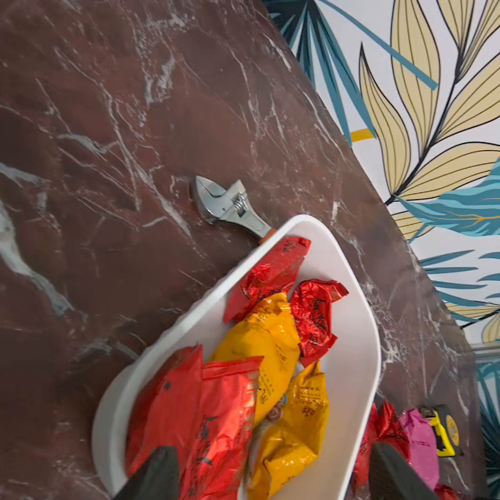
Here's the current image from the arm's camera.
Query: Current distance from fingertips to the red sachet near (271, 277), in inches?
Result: 5.9 inches
